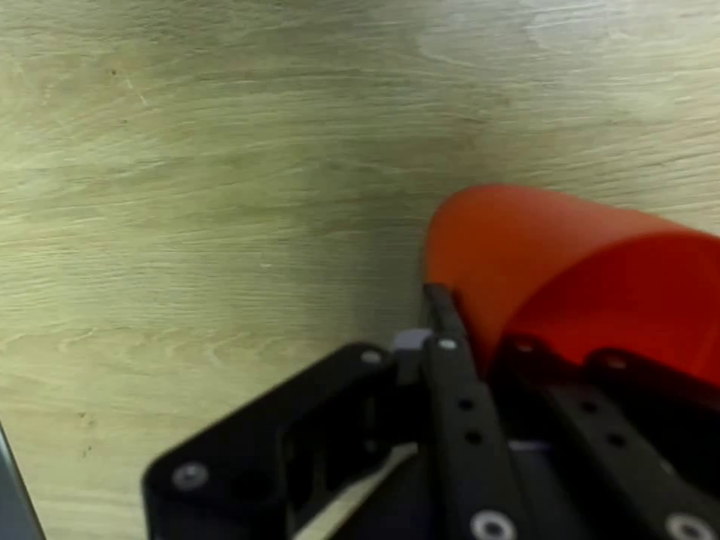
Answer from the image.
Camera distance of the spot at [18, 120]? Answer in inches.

Close to 12.2 in.

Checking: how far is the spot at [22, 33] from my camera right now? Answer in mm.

Somewhere near 290 mm.

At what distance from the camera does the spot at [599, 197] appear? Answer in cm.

Its depth is about 27.3 cm.

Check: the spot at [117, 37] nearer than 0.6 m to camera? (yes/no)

Yes

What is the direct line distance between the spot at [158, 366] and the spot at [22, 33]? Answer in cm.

Estimated: 20.9 cm.

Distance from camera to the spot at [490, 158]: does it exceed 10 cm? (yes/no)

Yes

